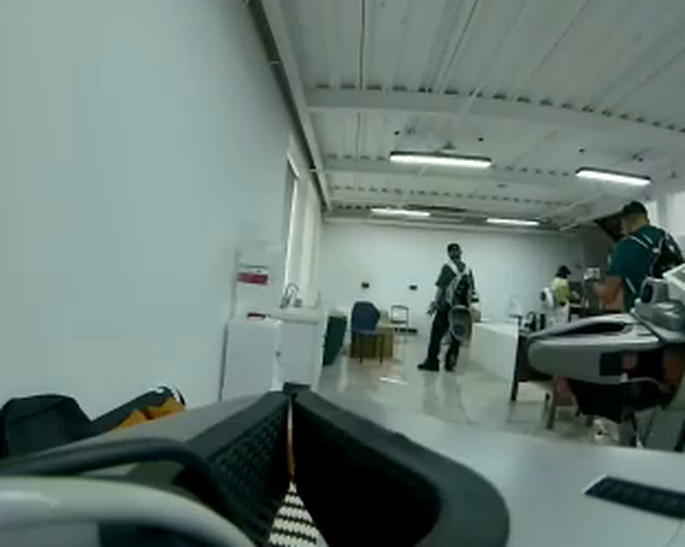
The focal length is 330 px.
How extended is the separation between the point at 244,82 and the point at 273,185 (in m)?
0.972

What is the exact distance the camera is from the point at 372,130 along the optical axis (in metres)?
3.600

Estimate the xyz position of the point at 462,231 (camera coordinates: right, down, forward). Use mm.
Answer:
(1797, -596, 4907)

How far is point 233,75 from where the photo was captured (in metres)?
1.517

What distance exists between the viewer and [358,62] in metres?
2.370

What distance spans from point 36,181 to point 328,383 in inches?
131.05

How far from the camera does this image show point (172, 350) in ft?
3.913

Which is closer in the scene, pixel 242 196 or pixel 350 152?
pixel 242 196

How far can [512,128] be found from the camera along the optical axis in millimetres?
3270

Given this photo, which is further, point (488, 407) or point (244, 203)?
point (488, 407)

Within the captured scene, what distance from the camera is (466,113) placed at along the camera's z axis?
2.763 meters

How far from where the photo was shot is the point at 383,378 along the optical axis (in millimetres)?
3791

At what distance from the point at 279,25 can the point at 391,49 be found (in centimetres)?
94.0

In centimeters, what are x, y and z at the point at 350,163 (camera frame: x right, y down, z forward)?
(12.3, -141.7, 416.0)

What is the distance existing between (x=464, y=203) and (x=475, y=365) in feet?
7.497

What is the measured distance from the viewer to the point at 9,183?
0.432m

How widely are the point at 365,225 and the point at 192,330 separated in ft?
12.352

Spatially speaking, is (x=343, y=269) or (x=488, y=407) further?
(x=343, y=269)

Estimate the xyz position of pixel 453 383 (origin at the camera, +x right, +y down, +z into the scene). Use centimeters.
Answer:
(129.0, 127.3, 380.3)

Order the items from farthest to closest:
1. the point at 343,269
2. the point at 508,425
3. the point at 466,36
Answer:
1. the point at 343,269
2. the point at 508,425
3. the point at 466,36

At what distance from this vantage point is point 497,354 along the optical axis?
4371 mm

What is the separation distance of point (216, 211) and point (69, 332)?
979 millimetres

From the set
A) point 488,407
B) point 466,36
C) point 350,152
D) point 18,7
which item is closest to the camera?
point 18,7
